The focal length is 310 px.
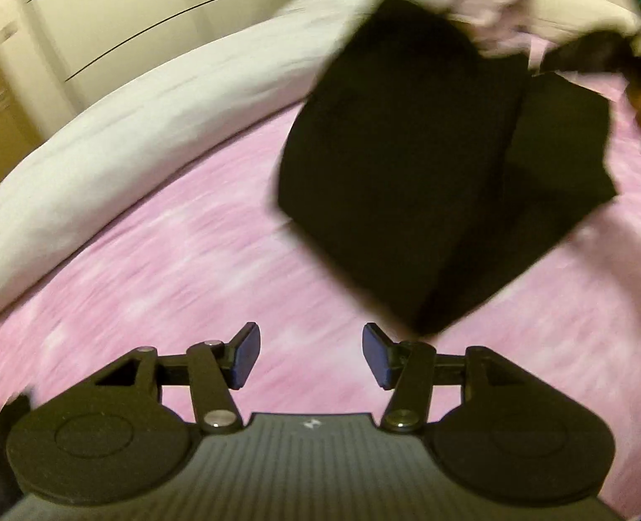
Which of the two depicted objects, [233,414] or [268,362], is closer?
[233,414]

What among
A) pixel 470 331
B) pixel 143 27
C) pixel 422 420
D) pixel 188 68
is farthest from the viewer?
pixel 143 27

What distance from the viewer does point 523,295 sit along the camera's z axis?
293 millimetres

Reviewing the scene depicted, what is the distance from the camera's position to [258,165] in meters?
0.476

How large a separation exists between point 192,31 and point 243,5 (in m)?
0.306

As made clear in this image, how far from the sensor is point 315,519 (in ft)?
0.122

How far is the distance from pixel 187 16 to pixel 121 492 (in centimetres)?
174.2

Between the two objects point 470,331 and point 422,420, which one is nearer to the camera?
point 422,420

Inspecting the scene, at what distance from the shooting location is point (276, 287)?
0.343 meters

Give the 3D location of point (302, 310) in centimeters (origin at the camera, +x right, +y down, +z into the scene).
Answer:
(-1.9, 5.3, 32.4)

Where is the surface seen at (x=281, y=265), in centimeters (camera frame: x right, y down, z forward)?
(-4.5, 0.6, 35.8)

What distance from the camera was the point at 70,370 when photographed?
31.0 cm

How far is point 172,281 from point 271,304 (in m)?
0.143

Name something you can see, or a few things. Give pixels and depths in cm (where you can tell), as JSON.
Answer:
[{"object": "folded black garment", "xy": [422, 166]}, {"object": "pink bedsheet", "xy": [192, 259], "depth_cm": 38.5}, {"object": "white duvet", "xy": [108, 125], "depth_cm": 49.5}]

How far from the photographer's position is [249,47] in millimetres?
581

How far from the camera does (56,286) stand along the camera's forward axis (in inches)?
16.68

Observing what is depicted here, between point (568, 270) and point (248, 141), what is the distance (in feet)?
1.774

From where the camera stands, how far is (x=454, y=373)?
0.089 metres
